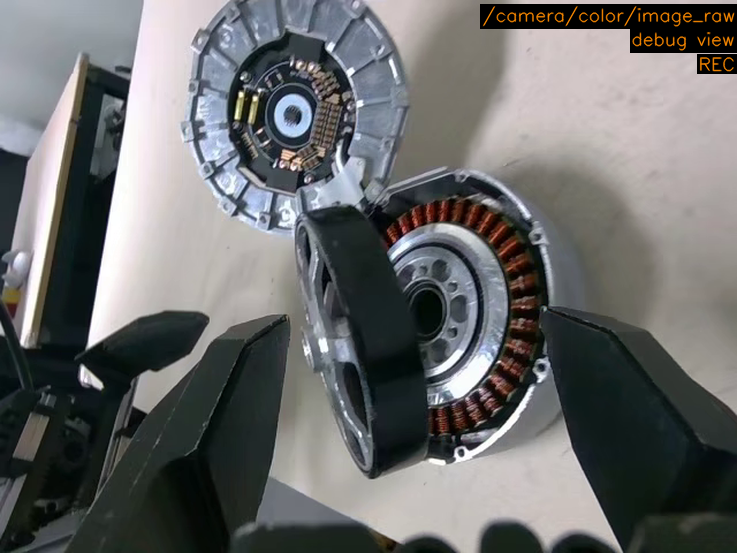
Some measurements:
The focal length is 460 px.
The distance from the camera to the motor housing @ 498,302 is one hundred thirty-three millimetres.
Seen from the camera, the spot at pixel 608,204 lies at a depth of one hundred thirty-six millimetres.
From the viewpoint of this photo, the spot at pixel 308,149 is one hundred seventy-four millimetres away.
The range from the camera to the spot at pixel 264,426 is eighty-five millimetres.
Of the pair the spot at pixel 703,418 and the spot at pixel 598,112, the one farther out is the spot at pixel 598,112.
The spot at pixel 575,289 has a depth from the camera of one hundred twenty-eight millimetres.
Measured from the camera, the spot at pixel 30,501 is one hundred ninety-three millimetres away.
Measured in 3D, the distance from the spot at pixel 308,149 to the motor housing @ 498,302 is ninety-four millimetres.
